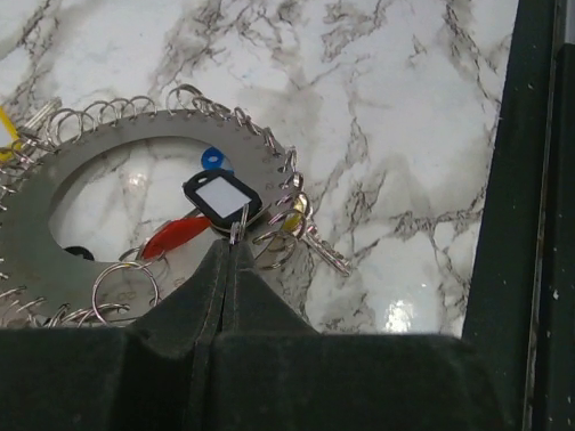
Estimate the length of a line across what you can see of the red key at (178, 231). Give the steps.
Physical span ≈ 2.9 cm
Opposite edges: (141, 254), (204, 216)
Span in pixels = √((204 - 141)² + (254 - 216)²) = 74 px
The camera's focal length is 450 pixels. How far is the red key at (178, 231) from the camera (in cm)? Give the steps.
Depth = focal length · physical span / span in pixels = 450 · 2.9 / 74 = 17.6 cm
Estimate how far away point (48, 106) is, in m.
0.262
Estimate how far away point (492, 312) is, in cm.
20.9
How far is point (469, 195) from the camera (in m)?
0.243
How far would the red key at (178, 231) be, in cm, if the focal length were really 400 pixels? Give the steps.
Depth = focal length · physical span / span in pixels = 400 · 2.9 / 74 = 15.7 cm
